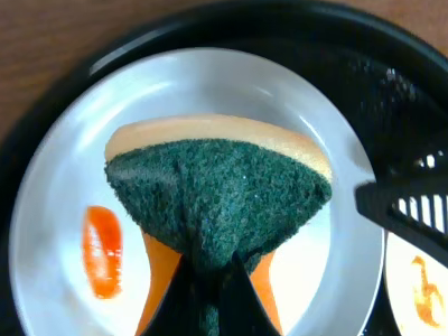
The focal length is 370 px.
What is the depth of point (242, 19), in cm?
20.8
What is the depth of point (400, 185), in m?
0.159
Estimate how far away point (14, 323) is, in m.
0.174
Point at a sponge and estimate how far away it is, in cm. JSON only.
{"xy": [221, 177], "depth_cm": 9.3}
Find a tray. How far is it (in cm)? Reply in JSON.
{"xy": [400, 92], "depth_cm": 24.0}
